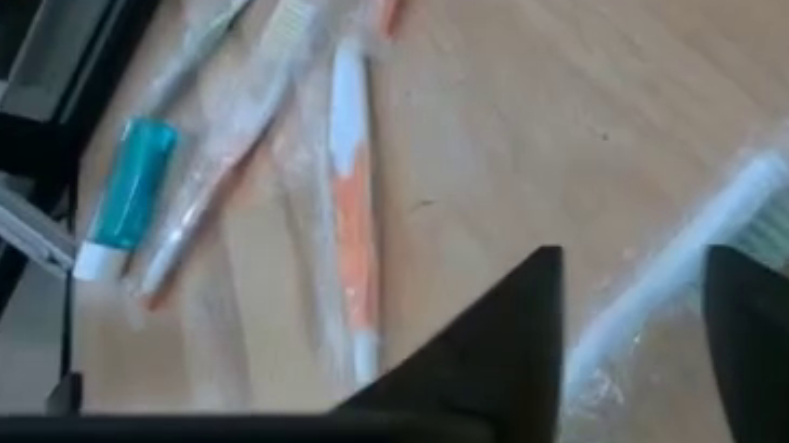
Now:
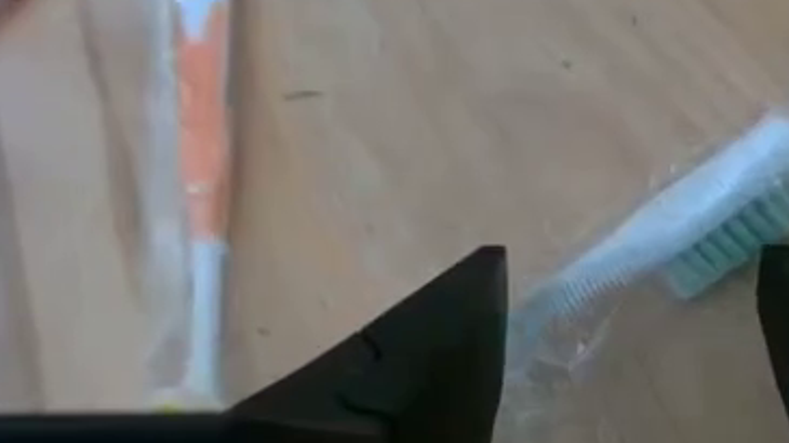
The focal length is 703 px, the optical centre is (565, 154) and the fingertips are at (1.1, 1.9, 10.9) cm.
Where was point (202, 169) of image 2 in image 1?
[356, 275]
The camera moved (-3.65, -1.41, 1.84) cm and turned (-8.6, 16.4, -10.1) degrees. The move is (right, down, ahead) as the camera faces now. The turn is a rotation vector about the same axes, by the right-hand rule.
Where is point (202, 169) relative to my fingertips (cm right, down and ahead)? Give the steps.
Match in image 1: (356, 275)
Lens distortion: small
With the camera's turn undone = (356, 275) rotated by (8.6, -16.4, 10.1) degrees = (102, 115)
Parallax in x = 102 - 202 = -100 px
Pixels from centre = 102 - 565 = -463 px
Depth = (focal length × move right - pixels from centre × move ahead) / parallax = (703 × (-3.65) - (-463) × 1.84) / (-100) = (-2565.95 - (-851.92)) / (-100) = -1714.03 / (-100) = 17.1 cm
Right of the camera = (x - centre x) × depth / focal length = (202 - 565) × 17.1 / 703 = -8.8 cm
Down from the camera = (y - centre y) × depth / focal length = (169 - 154) × 17.1 / 703 = 0.4 cm
Offset = (right, down, depth) - fingertips = (-8.8, 0.4, 17.1) - (1.1, 1.9, 10.9) = (-9.9, -1.5, 6.2) cm
Is that point where the fingertips would close? no
